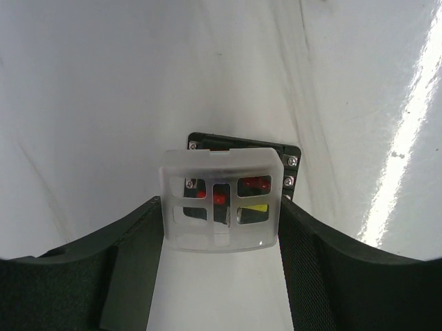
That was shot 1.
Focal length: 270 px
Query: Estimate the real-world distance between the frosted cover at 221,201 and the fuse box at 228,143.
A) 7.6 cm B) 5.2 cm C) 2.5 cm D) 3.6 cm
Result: A) 7.6 cm
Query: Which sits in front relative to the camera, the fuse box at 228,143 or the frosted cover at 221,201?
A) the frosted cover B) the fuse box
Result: A) the frosted cover
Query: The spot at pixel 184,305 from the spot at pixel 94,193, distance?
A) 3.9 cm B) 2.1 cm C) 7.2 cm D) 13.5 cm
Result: D) 13.5 cm
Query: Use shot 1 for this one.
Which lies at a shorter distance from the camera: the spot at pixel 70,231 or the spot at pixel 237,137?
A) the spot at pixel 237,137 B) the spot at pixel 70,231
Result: A) the spot at pixel 237,137
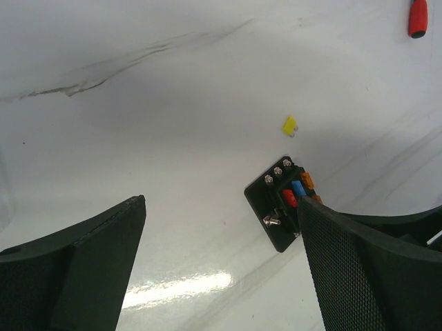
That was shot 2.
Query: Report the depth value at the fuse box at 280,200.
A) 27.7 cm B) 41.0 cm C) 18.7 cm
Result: A) 27.7 cm
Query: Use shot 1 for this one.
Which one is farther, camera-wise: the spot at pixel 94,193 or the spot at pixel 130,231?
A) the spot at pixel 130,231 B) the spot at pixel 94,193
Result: B) the spot at pixel 94,193
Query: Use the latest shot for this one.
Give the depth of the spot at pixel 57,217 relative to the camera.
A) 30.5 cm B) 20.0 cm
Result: B) 20.0 cm
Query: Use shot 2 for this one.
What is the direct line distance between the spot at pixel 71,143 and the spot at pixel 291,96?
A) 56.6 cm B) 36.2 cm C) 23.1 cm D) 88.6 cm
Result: C) 23.1 cm
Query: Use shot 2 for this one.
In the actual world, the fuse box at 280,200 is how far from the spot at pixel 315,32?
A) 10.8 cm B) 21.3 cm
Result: B) 21.3 cm
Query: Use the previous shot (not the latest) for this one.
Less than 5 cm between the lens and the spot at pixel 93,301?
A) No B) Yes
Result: A) No
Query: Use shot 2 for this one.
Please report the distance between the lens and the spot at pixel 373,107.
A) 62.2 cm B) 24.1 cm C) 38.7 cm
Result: C) 38.7 cm
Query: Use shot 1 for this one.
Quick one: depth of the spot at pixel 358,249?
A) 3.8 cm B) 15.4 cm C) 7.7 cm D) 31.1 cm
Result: C) 7.7 cm
